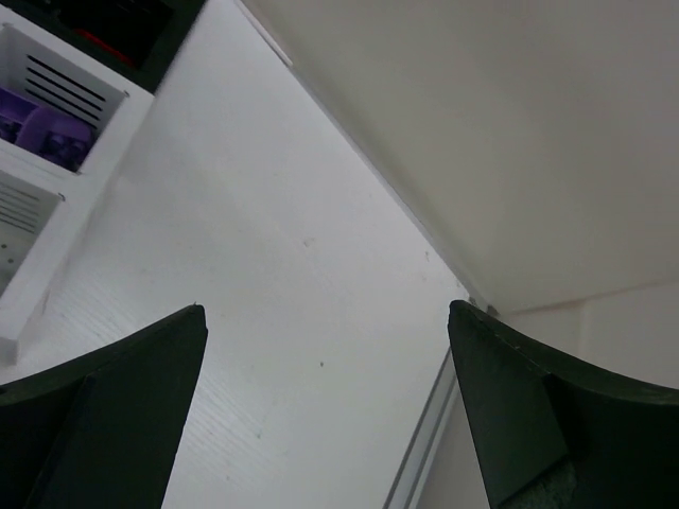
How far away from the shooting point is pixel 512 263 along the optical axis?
2.173ft

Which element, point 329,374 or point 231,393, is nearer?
point 231,393

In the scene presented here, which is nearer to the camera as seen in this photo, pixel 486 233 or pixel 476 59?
pixel 476 59

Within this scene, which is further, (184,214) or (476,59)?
(476,59)

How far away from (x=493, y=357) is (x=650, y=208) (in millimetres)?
533

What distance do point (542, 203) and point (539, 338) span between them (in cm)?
21.4

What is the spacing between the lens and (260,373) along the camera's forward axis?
43.0cm

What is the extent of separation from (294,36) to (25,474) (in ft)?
2.111

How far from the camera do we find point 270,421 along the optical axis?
1.380 feet

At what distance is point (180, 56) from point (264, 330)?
330mm

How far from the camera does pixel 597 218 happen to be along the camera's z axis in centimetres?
54.8

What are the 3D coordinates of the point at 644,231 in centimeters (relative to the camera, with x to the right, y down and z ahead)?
(38.5, -3.3, 52.7)

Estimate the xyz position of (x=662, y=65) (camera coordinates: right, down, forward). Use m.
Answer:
(0.321, -0.193, 0.415)

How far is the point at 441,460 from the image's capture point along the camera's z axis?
569 millimetres

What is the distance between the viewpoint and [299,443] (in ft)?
1.421

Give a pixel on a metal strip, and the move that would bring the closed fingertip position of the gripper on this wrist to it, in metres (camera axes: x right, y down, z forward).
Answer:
(425, 435), offset (0.117, 0.217, 0.405)

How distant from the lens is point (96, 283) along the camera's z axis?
0.361 m

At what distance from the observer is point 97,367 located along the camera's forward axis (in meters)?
0.088
